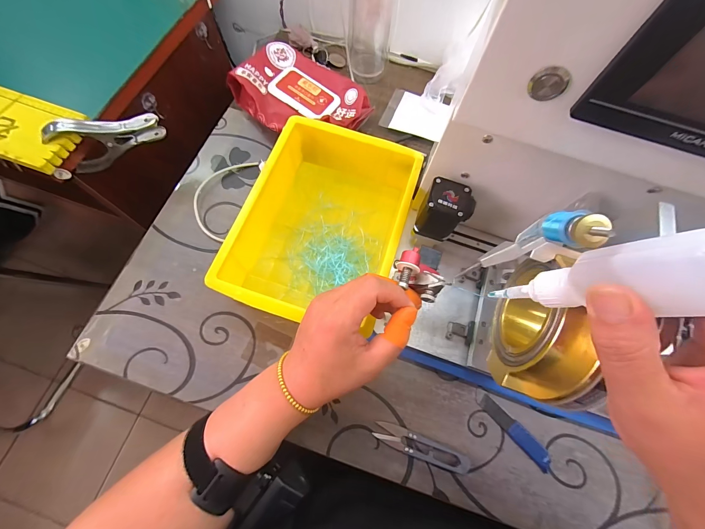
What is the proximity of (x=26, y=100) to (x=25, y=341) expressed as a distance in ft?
3.62

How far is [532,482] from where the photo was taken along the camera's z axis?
0.32 meters

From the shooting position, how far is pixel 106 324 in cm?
35.1

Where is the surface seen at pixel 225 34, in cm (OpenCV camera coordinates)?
(-24.5, -44.1, 57.0)

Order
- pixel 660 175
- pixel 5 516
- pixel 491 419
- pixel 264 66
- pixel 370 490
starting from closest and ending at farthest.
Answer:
pixel 660 175 < pixel 370 490 < pixel 491 419 < pixel 264 66 < pixel 5 516

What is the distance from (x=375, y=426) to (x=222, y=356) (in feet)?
0.63

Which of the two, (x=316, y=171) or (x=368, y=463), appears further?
(x=316, y=171)

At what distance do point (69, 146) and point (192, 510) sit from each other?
0.39 meters

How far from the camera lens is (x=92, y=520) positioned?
23.3 cm

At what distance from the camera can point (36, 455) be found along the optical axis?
2.982 feet

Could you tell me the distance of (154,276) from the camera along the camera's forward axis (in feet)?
1.22

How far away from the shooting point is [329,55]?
0.51 meters

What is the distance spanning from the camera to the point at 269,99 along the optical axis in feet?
1.38

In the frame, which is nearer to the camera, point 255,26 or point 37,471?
point 255,26

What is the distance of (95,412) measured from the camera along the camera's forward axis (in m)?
1.01

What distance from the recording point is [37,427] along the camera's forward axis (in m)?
0.91

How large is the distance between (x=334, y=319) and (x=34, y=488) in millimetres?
1370

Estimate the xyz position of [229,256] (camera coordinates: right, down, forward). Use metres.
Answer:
(-0.132, -0.009, 0.319)

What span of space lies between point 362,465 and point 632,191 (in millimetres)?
374

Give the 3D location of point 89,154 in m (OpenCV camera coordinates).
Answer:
(-0.326, -0.136, 0.368)

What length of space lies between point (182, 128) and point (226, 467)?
20.14 inches

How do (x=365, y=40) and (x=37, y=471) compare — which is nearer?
(x=365, y=40)

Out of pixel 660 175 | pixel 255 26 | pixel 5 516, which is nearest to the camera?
pixel 660 175
